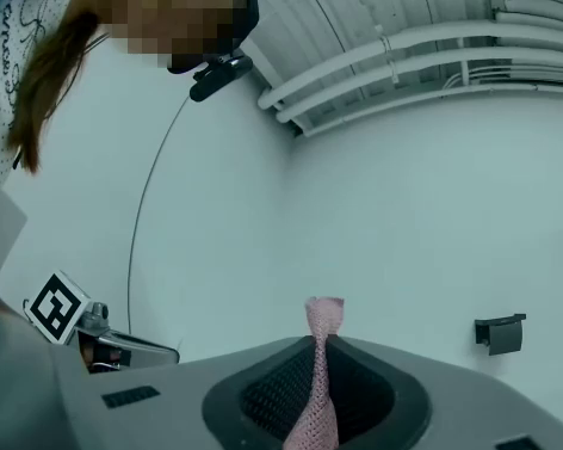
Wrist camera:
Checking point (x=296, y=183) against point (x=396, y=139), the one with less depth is point (x=396, y=139).
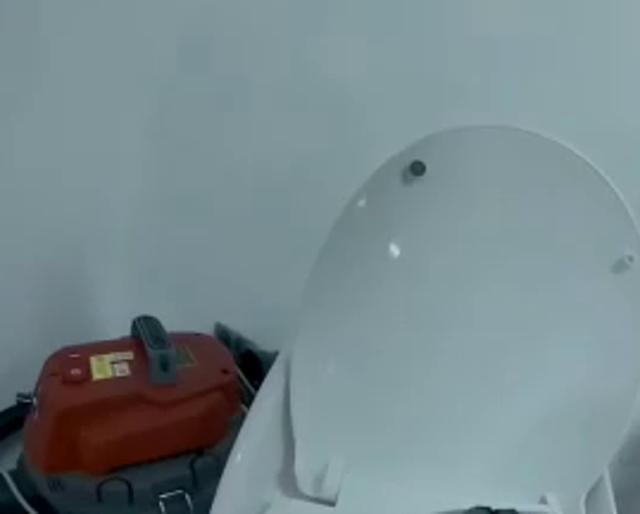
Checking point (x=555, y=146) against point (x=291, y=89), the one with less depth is point (x=555, y=146).
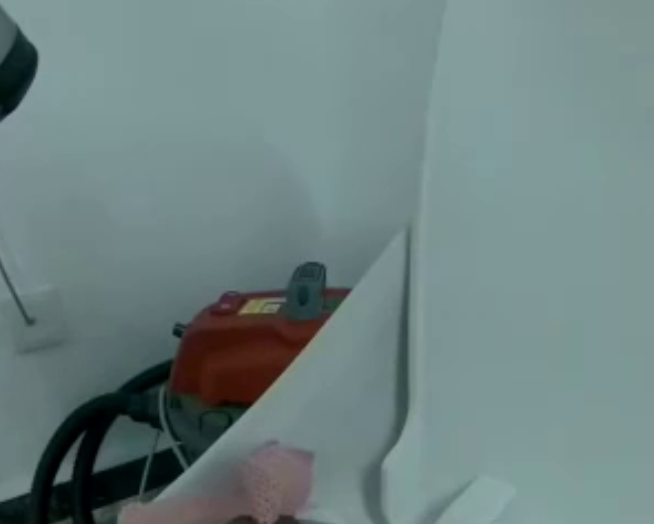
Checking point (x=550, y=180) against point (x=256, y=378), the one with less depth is point (x=550, y=180).
